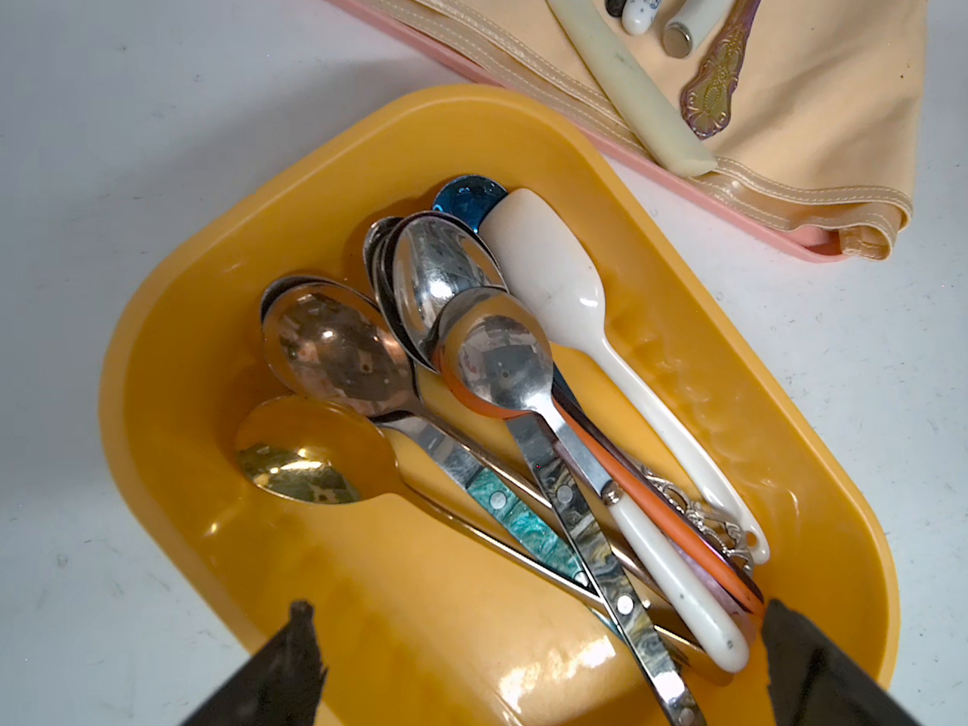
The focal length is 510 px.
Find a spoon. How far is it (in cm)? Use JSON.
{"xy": [548, 267], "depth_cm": 20.0}
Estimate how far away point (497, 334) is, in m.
0.190
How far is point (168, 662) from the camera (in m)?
0.179
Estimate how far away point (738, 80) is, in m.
0.263
